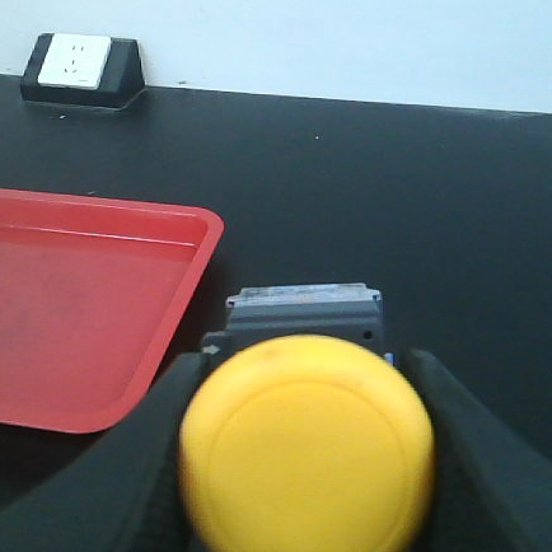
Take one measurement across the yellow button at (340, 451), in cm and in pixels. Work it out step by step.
Real size: about 3.6 cm
Opposite edges: (181, 451), (433, 451)
Size in pixels = 433 - 181 = 252 px
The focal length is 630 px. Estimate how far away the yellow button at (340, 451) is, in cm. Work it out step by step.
Depth = focal length * real size / size in pixels = 630 * 3.6 / 252 = 9.0 cm
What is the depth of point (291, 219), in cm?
64.6
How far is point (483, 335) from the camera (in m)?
0.509
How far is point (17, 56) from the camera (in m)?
0.960
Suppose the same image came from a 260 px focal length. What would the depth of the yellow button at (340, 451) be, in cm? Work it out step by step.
Depth = focal length * real size / size in pixels = 260 * 3.6 / 252 = 3.7 cm
